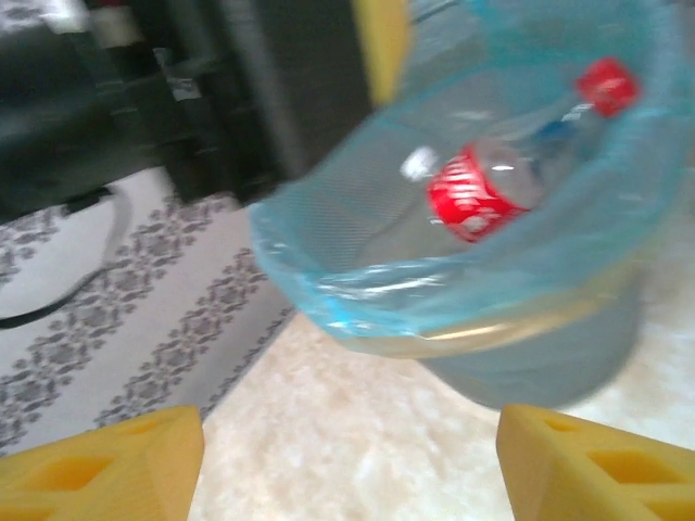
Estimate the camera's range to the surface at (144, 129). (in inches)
5.0 inches
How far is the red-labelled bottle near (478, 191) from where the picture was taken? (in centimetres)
27.4 centimetres
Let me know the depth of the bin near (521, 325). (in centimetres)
20.7 centimetres
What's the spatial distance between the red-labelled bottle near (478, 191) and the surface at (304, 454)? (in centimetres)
38.2 centimetres
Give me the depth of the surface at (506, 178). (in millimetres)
267 millimetres
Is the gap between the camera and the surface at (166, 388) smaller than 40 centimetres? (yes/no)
no
